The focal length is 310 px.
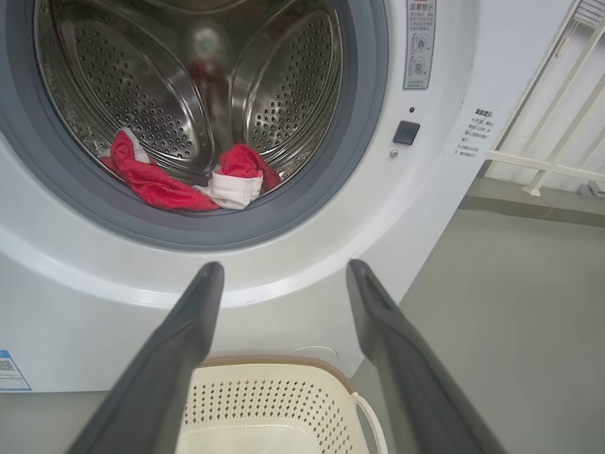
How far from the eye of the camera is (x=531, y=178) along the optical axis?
1430 millimetres

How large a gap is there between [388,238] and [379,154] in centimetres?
10.5

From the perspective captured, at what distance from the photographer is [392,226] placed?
1.205ft

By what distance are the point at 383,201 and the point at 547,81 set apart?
1302 millimetres

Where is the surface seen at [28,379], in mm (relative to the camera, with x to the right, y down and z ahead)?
(-390, 219, 409)

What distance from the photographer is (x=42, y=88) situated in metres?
0.253

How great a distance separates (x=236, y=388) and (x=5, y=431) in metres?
0.337

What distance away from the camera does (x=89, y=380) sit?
1.430 ft

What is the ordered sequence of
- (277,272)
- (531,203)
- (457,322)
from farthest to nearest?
1. (531,203)
2. (457,322)
3. (277,272)

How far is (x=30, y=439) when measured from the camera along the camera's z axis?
0.404 metres

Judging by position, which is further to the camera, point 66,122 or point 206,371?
point 206,371

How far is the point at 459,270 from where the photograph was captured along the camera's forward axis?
0.976m

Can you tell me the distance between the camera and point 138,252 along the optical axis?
13.14 inches

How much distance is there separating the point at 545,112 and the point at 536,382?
107.8cm

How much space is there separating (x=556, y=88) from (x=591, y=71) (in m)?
0.127

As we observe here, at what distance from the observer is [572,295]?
0.988 m

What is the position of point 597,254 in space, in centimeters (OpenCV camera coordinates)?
(114.3, 10.7, 123.3)

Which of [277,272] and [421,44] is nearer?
[421,44]

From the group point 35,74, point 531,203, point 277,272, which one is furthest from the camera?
point 531,203

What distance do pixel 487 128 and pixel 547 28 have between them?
91 mm

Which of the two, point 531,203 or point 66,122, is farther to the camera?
point 531,203

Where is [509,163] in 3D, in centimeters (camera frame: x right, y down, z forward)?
(89.3, -27.2, 136.8)

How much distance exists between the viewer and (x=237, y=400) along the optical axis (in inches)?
18.65
